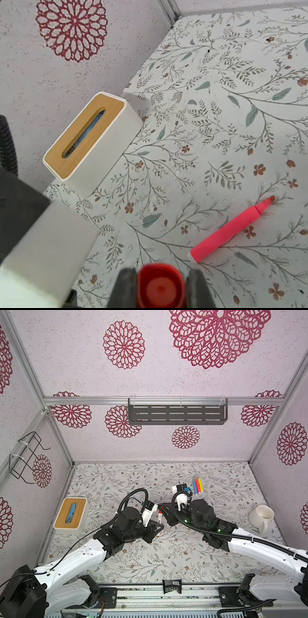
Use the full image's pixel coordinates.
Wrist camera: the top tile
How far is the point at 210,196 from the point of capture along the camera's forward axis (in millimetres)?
393

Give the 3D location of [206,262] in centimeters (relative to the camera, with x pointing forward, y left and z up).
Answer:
(34.9, -6.3, -12.0)

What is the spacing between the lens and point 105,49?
0.695 metres

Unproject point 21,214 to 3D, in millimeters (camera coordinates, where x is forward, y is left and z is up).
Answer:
(93, 42, -17)

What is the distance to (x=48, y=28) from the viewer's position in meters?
0.599

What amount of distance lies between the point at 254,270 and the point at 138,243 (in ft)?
0.541

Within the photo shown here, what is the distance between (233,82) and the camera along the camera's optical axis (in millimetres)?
486

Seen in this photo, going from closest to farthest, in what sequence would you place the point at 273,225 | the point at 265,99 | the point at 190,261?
the point at 273,225
the point at 190,261
the point at 265,99

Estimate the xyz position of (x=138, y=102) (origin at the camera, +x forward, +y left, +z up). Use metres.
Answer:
(0.608, 0.034, 0.108)

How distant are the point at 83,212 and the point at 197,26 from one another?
0.463m

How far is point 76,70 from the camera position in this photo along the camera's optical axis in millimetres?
663

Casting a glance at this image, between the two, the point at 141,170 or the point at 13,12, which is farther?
the point at 13,12

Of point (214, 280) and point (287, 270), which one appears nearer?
point (287, 270)

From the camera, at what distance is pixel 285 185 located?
0.345 m

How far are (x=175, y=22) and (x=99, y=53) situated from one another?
21.5cm

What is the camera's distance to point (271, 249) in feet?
1.044

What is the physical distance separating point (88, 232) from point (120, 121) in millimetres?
424

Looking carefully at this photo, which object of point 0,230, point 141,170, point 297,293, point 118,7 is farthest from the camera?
point 118,7

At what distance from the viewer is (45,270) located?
86mm

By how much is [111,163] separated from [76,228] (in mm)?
434

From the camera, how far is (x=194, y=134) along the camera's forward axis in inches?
18.52

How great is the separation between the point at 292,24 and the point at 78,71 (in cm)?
47.1

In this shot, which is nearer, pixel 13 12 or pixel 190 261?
pixel 190 261
